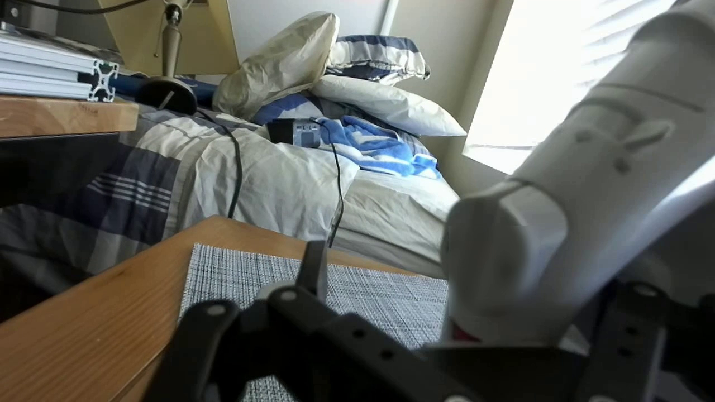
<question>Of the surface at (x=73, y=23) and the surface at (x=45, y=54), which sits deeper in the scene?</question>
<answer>Depth comparison of the surface at (x=73, y=23) and the surface at (x=45, y=54): the farther is the surface at (x=73, y=23).</answer>
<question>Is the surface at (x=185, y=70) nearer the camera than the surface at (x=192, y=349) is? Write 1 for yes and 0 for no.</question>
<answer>0</answer>
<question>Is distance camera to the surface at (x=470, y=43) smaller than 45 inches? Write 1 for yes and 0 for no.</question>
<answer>0</answer>
